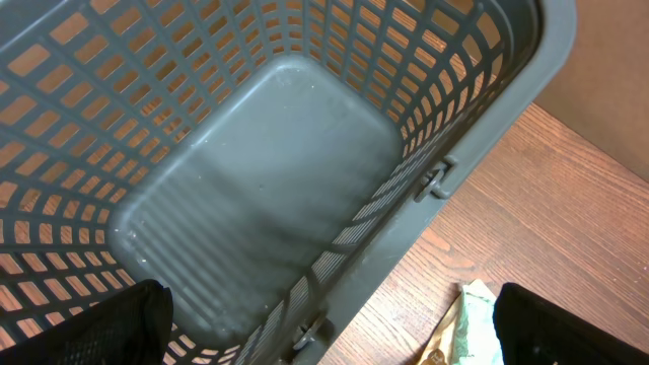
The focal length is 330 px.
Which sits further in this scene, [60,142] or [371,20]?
[371,20]

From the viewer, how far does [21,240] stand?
29.4 cm

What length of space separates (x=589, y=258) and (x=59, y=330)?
0.55 meters

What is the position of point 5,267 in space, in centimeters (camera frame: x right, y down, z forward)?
(-25.5, 6.6, 25.9)

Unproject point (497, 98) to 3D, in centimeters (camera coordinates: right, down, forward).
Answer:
(8.1, -4.0, 15.5)

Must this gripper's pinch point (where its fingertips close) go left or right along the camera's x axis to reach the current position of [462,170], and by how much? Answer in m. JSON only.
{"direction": "right", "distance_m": 0.061}

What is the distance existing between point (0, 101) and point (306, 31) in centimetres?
31.6

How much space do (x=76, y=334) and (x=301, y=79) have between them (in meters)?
0.45

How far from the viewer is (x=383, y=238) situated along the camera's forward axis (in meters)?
0.14

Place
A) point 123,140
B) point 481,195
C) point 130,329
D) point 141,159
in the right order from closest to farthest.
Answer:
point 130,329 → point 123,140 → point 141,159 → point 481,195

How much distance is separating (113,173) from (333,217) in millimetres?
261

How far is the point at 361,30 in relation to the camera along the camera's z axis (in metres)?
0.36

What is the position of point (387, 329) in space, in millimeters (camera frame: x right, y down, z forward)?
(77, 183, 413)

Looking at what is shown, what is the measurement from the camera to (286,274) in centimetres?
41.0

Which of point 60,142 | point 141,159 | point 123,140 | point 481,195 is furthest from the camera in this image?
point 481,195

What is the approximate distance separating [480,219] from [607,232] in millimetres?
174

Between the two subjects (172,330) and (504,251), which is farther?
(504,251)

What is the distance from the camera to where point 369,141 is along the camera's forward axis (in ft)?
1.49

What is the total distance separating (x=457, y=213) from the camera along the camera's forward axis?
1.477ft

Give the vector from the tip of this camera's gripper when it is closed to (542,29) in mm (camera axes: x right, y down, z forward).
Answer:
(112, -113, 73)

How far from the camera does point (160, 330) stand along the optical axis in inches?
3.73

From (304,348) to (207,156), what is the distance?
0.36 metres

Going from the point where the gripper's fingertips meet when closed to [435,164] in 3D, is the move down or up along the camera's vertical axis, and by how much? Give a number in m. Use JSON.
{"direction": "up", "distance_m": 0.042}

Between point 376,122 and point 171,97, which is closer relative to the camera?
point 171,97

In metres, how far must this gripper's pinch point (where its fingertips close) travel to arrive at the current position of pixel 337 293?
0.04

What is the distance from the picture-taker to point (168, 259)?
16.21 inches

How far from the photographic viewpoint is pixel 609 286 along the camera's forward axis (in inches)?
16.76
